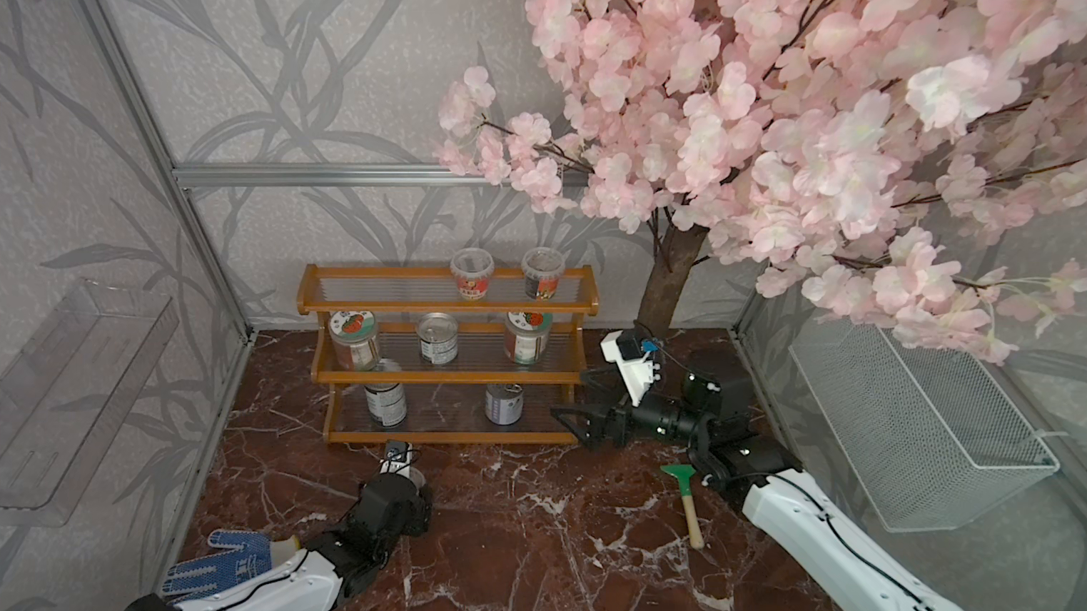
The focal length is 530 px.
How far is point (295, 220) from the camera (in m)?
1.056
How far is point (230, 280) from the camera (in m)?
1.151
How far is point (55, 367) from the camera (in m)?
0.729
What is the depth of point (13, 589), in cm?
65.5
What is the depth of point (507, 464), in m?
1.010
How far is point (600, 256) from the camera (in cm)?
113.4
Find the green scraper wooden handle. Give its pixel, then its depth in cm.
(696, 536), 89.7 cm
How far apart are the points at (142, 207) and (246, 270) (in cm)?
25.3
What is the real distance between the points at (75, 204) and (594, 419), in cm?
79.3
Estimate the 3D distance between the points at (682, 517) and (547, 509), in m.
0.237
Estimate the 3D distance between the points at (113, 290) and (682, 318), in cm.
115.6
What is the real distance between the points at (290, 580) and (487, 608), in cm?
38.8
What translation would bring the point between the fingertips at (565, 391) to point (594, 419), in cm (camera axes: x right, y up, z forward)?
1.8, -3.0, -9.6
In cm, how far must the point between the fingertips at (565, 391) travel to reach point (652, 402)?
12.3
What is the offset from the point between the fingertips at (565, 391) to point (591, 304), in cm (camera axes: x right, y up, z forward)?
6.2, 13.6, 11.3
